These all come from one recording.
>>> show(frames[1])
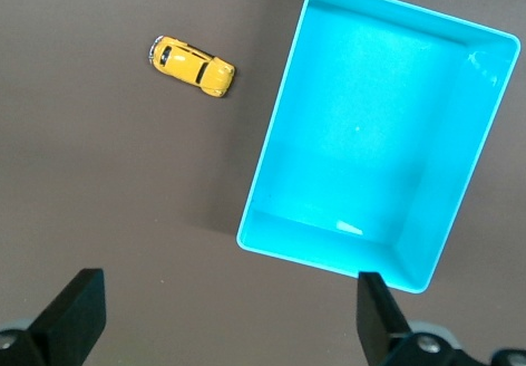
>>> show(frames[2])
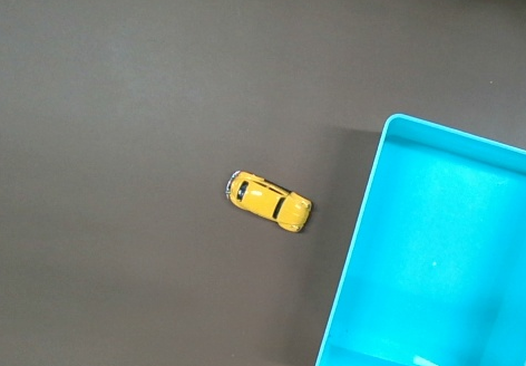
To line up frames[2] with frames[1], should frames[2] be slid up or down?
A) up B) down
A)
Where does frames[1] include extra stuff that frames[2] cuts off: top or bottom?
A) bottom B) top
A)
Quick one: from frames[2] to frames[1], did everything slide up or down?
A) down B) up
B)
